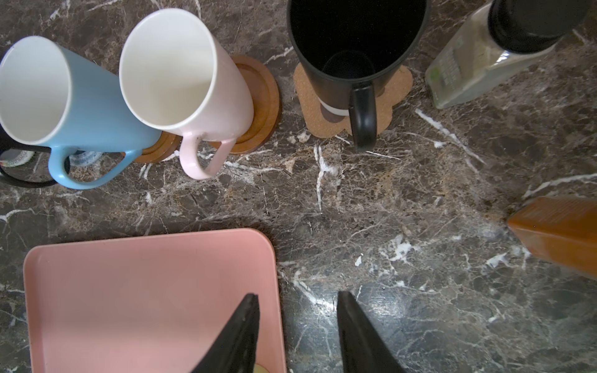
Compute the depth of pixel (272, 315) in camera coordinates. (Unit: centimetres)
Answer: Roughly 25.0 cm
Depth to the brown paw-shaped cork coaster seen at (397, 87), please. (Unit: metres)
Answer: Roughly 0.222 m
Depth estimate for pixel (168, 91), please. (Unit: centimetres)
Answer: Roughly 19.2 cm
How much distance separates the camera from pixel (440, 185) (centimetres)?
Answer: Roughly 22.1 cm
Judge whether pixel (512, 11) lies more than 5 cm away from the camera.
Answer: Yes
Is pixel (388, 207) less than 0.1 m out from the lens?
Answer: No
